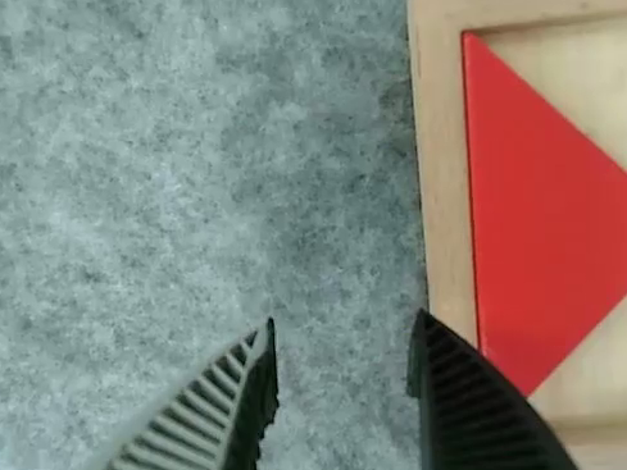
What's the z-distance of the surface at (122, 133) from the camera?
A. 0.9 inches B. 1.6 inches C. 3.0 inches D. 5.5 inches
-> D
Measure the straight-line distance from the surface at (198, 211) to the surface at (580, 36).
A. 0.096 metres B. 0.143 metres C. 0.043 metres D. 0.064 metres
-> A
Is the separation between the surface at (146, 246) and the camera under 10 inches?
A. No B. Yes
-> B
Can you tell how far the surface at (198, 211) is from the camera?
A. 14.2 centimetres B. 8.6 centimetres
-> A
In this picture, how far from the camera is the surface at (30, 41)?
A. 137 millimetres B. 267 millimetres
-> A
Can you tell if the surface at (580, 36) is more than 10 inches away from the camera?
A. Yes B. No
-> B
